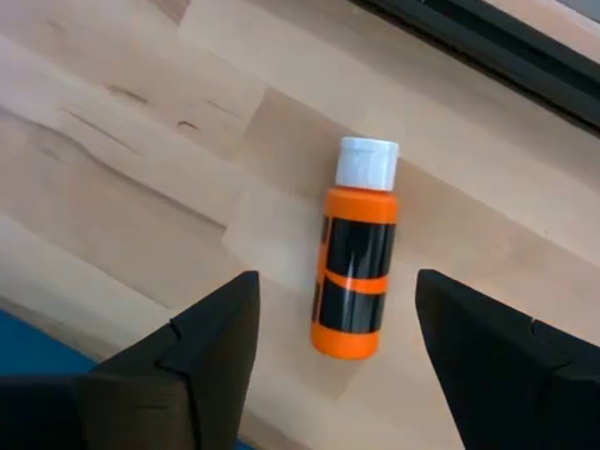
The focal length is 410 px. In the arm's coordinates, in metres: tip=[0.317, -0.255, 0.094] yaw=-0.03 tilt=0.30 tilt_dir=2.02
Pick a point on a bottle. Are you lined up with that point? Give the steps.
Bottle: at (359, 223)
Going straight down, the gripper lands at: (355, 249)
Gap right in the image ≈ 0.002 m
Gap up in the image ≈ 0.011 m
Image right, in the arm's axes = (cos(yaw), sin(yaw)) = (cos(-0.03), sin(-0.03)) = (1.000, -0.030)
Image up, in the arm's axes = (-sin(yaw), cos(yaw)) = (0.030, 1.000)
Move = gap right × image right + gap up × image up = 0.002 × (1.000, -0.030) + 0.011 × (0.030, 1.000) = (0.002, 0.011) m
Goal = tip + move = (0.317, -0.255) + (0.002, 0.011) = (0.319, -0.244) m
Length of the move = √(0.002² + 0.011²) = 0.011 m
Lined up (within 0.02 m)? 0.011 < 0.02, so yes
